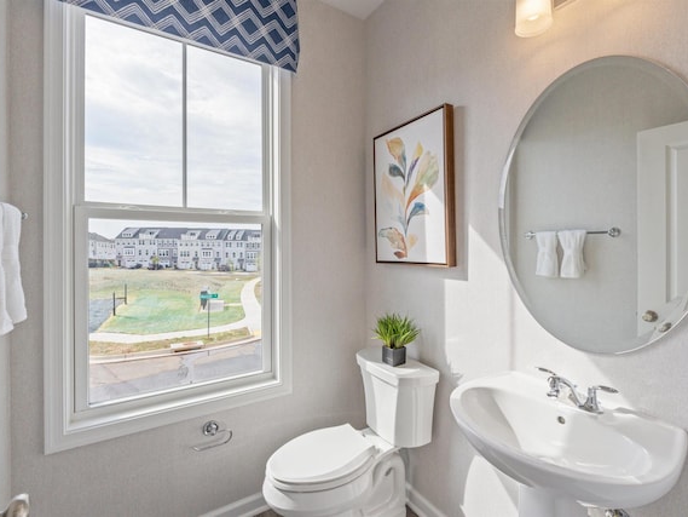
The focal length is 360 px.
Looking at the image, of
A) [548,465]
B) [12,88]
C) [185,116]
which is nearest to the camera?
[548,465]

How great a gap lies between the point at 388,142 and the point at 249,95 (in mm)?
759

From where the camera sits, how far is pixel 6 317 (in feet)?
3.45

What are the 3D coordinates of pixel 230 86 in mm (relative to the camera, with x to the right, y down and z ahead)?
(-568, -861, 1818)

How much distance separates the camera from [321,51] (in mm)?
1968

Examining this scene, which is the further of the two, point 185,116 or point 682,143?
point 185,116

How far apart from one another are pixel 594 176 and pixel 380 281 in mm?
1148

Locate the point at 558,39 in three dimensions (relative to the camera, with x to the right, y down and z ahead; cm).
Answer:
(70, -72, 117)

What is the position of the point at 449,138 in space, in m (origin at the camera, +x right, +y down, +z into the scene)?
(0.45, -0.51, 1.53)

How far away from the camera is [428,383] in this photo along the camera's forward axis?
158 centimetres

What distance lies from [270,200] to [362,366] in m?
0.97

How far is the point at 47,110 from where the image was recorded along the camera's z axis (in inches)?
53.3

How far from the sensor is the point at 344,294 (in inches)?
81.4

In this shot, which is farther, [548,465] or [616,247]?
[616,247]

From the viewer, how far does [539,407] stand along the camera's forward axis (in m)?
1.11

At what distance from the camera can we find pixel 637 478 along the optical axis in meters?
0.76

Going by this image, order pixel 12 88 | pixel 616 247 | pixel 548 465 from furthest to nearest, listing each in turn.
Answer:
pixel 12 88 > pixel 616 247 > pixel 548 465

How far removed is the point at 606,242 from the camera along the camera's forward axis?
3.53ft

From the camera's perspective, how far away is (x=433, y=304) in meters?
1.66

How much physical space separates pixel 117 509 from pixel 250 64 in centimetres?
211

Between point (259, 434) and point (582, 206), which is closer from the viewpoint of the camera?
point (582, 206)

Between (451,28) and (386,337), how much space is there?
55.3 inches

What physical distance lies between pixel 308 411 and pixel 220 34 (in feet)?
6.28
